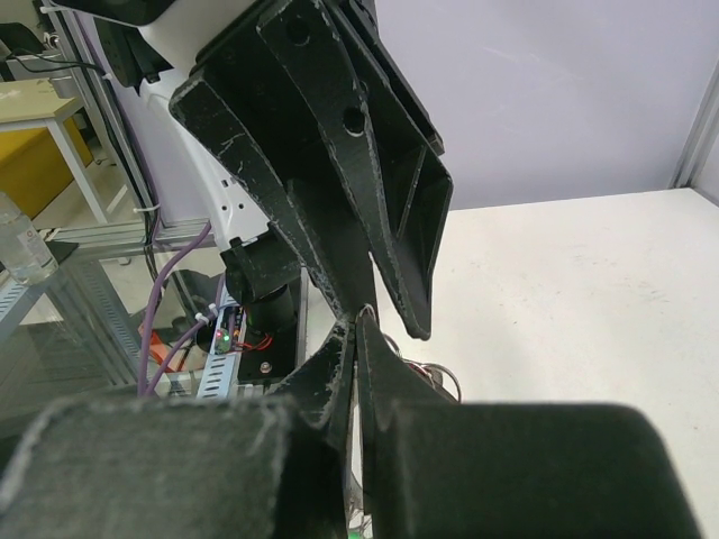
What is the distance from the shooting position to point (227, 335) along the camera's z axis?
588 millimetres

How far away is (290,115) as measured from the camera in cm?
16.1

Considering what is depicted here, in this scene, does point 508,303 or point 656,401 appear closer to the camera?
point 656,401

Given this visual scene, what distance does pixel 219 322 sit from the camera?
610mm

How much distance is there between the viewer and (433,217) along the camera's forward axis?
190mm

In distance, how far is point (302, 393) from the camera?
0.081m

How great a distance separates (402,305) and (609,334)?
48.2 cm

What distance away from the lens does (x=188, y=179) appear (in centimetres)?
77.7

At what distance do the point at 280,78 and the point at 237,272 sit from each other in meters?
0.365

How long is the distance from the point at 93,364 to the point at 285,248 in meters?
0.581

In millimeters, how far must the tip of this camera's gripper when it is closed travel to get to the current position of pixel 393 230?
39

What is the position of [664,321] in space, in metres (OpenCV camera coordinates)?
(0.380, 0.062, 0.543)

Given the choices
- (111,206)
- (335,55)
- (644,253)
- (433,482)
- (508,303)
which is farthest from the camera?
(111,206)

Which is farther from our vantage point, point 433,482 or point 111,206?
point 111,206

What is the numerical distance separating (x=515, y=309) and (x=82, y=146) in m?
3.217

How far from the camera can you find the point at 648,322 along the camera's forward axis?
0.543 meters

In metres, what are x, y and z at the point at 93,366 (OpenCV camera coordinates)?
(-0.519, 0.183, 0.841)

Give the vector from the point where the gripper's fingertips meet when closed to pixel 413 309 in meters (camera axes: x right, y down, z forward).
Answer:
(0.020, -0.004, 0.008)

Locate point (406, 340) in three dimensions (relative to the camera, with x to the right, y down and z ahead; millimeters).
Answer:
(57, 86, 552)

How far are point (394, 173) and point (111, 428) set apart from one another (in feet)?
0.531

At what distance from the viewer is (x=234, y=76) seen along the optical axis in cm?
15.4

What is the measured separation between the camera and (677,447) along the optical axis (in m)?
0.417

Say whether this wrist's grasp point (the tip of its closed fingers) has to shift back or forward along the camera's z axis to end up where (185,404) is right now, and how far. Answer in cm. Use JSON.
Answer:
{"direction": "back", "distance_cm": 11.5}

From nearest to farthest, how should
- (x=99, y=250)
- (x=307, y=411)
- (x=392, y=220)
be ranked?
1. (x=307, y=411)
2. (x=392, y=220)
3. (x=99, y=250)

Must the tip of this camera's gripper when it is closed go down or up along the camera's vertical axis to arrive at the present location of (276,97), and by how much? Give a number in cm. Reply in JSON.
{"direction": "up", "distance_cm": 8.1}

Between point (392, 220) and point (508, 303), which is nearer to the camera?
point (392, 220)

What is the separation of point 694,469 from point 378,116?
44.9cm
